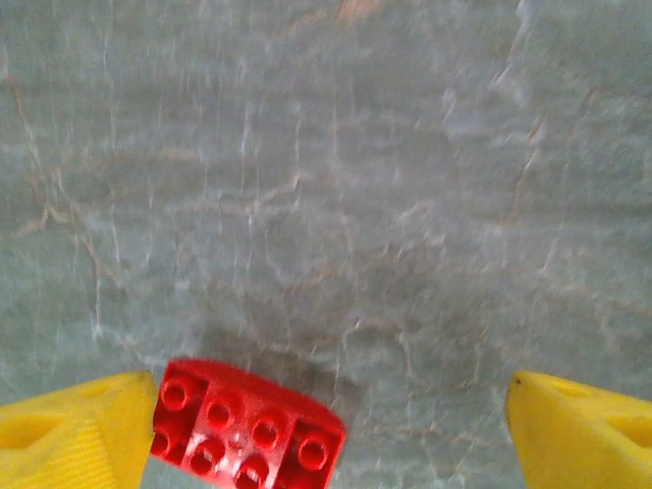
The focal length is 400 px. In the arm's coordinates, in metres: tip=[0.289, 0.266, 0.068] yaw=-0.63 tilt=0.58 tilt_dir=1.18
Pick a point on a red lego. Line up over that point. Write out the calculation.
Red lego: pixel (229, 427)
Where the gripper would land: (352, 353)
Error right in the picture ≈ -0.038 m
Error up in the picture ≈ -0.020 m
Picture right, in the arm's axes = (cos(yaw), sin(yaw)) = (cos(-0.63), sin(-0.63)) = (0.808, -0.589)
Picture up, in the arm's axes = (-sin(yaw), cos(yaw)) = (0.589, 0.808)
Move = error right × picture right + error up × picture up = -0.038 × (0.808, -0.589) + (-0.020) × (0.589, 0.808) = (-0.042, 0.006) m
Goal = tip + move = (0.289, 0.266) + (-0.042, 0.006) = (0.247, 0.272) m
Distance to move = √((-0.042)² + 0.006²) = 0.042 m
Lined up before moving (within 0.02 m)? 0.042 ≥ 0.02, so no
